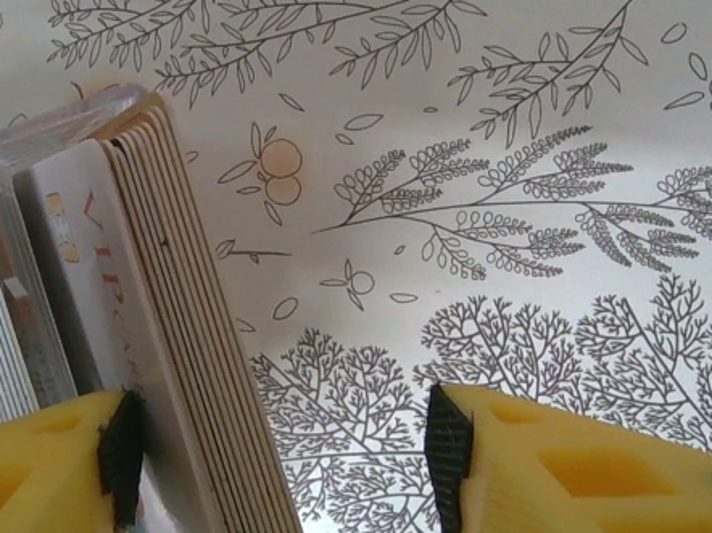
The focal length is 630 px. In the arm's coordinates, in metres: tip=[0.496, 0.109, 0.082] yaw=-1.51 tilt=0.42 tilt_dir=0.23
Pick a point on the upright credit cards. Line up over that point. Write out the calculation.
Upright credit cards: at (169, 324)
Going straight down, the gripper lands at: (302, 313)
Gap right in the image ≈ -0.015 m
Gap up in the image ≈ 0.016 m
Image right, in the arm's axes = (cos(yaw), sin(yaw)) = (cos(-1.51), sin(-1.51)) = (0.061, -0.998)
Image up, in the arm's axes = (-sin(yaw), cos(yaw)) = (0.998, 0.061)
Move = gap right * image right + gap up * image up = -0.015 * (0.061, -0.998) + 0.016 * (0.998, 0.061) = (0.015, 0.016) m
Goal = tip + move = (0.496, 0.109) + (0.015, 0.016) = (0.511, 0.125) m
Distance to move = sqrt(0.015^2 + 0.016^2) = 0.022 m
Already lined up (within 0.02 m)? 0.022 >= 0.02, so no
